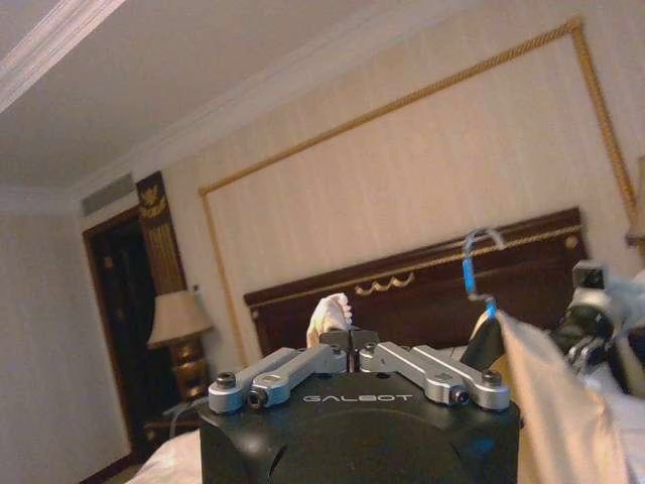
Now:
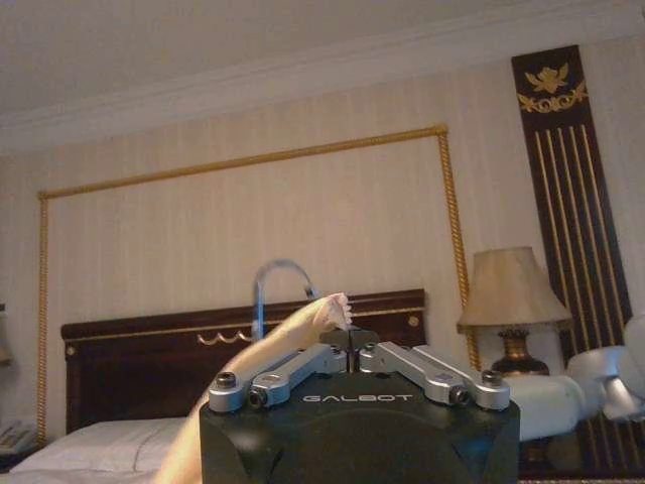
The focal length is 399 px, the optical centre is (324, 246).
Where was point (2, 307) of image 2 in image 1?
[196, 287]
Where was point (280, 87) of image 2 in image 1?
[384, 33]
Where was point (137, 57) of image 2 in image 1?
[250, 49]
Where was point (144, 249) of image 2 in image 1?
[292, 220]
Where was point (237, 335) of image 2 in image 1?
[390, 282]
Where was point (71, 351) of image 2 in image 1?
[255, 315]
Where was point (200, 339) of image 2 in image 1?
[357, 291]
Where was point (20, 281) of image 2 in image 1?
[204, 265]
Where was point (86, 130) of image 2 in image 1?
[221, 127]
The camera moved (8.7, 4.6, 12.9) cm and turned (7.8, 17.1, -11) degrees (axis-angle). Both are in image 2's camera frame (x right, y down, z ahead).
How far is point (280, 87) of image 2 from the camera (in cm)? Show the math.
Match in image 1: (384, 33)
Lens distortion: small
With the camera's turn undone = (384, 33) rotated by (-7.8, -17.1, 11) degrees = (297, 104)
Disparity in x = 297 - 280 = 17 px
Pixels from centre = 297 - 324 = -27 px
Depth = (focal length * move right - pixels from centre * move ahead) / disparity = (399 * 8.7 - (-27) * 12.9) / 17 = (3471.3 - (-348.3)) / 17 = 3819.6 / 17 = 224.7 cm
